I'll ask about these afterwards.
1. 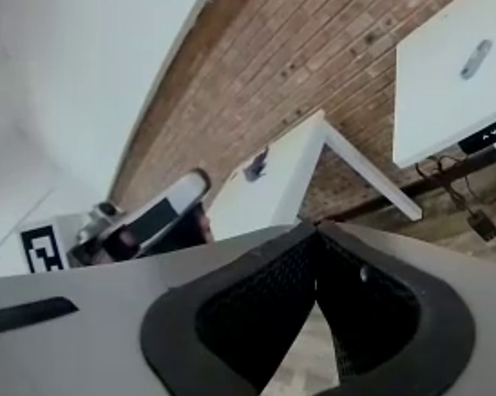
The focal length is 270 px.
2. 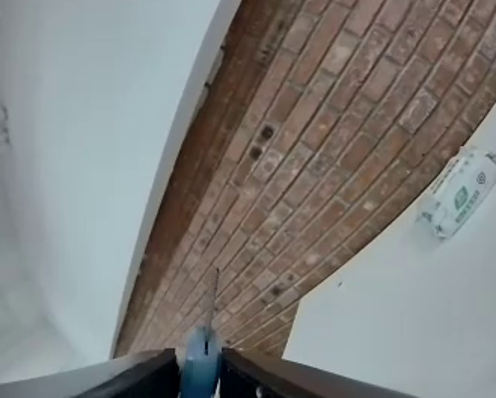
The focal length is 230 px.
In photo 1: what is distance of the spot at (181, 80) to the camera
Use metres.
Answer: About 1.416 m
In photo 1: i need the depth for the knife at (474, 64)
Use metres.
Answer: About 0.344 m
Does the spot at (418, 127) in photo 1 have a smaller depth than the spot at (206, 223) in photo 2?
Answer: Yep
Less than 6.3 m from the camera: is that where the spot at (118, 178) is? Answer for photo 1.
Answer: Yep
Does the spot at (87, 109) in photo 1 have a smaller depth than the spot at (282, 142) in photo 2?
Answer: Nope
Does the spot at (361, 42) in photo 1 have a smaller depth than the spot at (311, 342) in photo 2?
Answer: Nope
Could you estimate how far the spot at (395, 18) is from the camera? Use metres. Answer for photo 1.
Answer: About 0.678 m
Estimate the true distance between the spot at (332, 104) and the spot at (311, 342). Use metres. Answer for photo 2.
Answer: About 0.603 m
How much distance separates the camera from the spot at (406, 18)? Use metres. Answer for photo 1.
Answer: About 0.659 m
